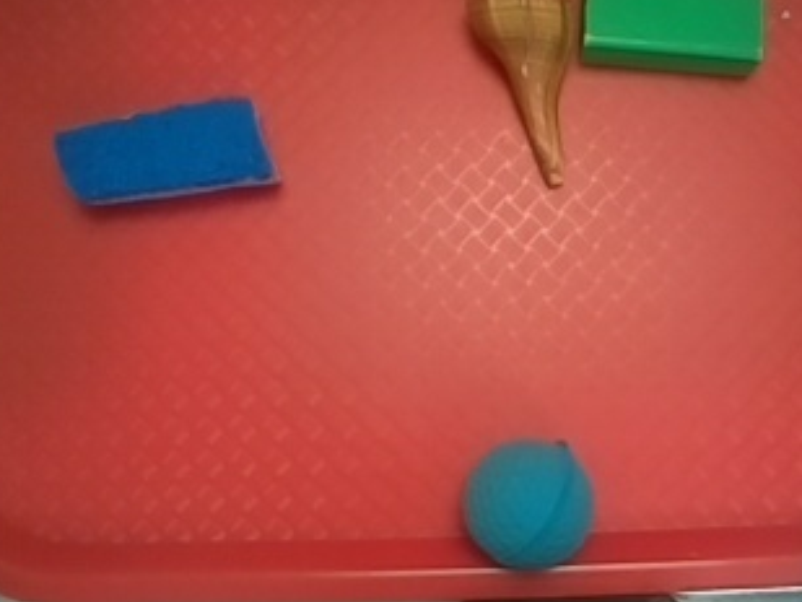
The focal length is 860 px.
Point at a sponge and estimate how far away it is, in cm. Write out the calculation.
Position in the image: (170, 154)
Opposite edges: (60, 167), (266, 140)
Apparent size = sqrt((266 - 60)^2 + (167 - 140)^2) = 208 px
Real size ≈ 6.8 cm
Depth = focal length * real size / apparent size = 860 * 6.8 / 208 = 28.1 cm
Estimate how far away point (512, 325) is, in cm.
28.7
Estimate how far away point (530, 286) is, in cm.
28.8
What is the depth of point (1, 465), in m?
0.282
